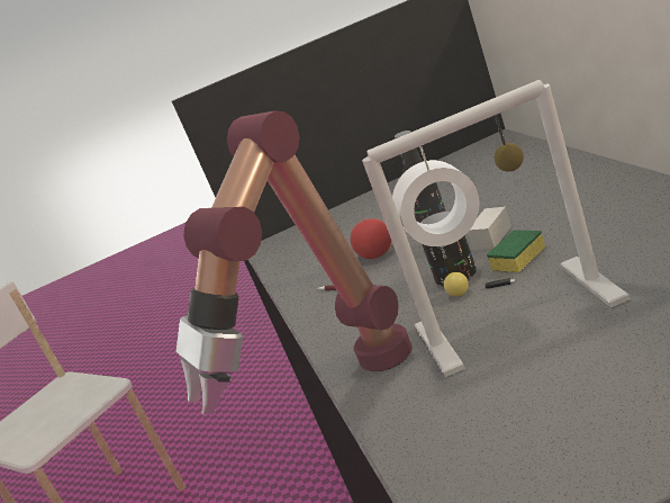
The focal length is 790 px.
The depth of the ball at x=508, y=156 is 3.5 feet.
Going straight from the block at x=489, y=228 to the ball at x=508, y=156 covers 1.1 feet.
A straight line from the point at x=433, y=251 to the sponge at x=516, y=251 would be 0.4 feet long.
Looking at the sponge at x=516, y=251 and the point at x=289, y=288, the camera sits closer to the sponge at x=516, y=251.
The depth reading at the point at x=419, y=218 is 4.7 feet.
